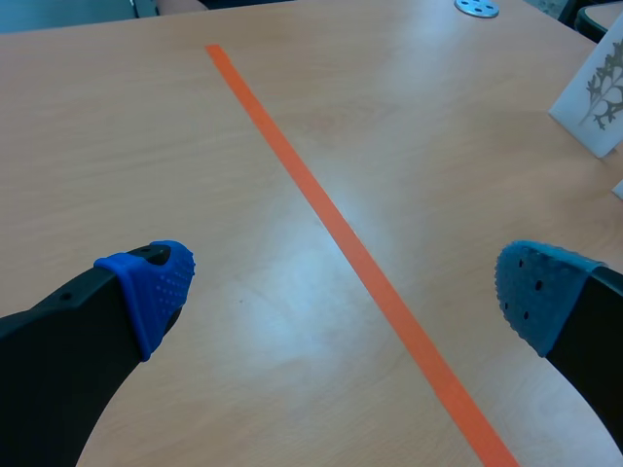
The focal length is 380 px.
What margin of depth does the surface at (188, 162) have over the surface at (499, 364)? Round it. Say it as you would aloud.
Nine centimetres.
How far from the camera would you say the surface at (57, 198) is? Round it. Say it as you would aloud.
Thirty-two centimetres.
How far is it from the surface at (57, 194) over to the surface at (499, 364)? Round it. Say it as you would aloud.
Thirty-eight centimetres.
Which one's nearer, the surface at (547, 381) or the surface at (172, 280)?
The surface at (172, 280).
